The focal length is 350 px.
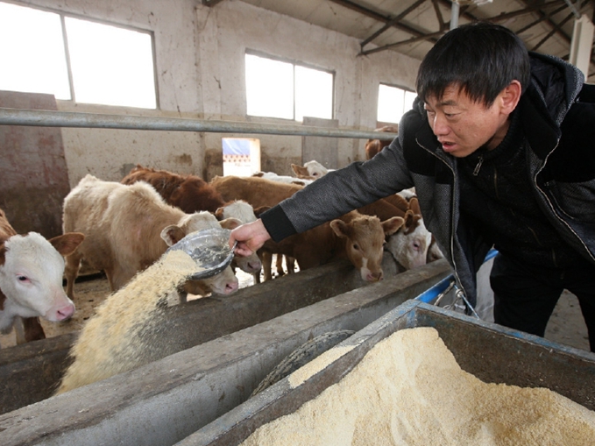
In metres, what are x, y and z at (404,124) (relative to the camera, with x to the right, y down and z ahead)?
(0.51, -0.47, 1.68)

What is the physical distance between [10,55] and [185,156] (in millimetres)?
3638

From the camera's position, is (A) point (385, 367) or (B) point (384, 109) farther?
(B) point (384, 109)

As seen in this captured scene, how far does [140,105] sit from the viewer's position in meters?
7.71

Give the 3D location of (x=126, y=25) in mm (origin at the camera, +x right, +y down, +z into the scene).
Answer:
(-3571, -4118, 7232)

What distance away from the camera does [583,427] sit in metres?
1.00

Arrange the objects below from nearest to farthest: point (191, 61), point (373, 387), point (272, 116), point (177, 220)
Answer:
1. point (373, 387)
2. point (177, 220)
3. point (191, 61)
4. point (272, 116)

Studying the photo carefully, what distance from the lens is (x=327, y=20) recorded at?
427 inches

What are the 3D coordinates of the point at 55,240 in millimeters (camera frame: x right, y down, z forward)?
(-1884, 136, 2684)

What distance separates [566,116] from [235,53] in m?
9.19

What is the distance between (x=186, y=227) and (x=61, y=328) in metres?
2.03

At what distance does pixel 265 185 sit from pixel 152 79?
5.03m

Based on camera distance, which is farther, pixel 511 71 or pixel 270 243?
pixel 270 243

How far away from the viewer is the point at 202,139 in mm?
8700

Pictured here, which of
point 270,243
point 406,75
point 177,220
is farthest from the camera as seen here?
point 406,75

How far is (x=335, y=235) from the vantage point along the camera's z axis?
396 centimetres

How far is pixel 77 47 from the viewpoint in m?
6.69

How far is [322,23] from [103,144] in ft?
24.7

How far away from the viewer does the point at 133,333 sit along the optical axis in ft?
6.14

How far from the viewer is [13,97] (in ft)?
18.8

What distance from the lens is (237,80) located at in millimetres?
9201

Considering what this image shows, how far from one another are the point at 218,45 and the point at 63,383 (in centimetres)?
884

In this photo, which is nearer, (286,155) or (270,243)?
(270,243)
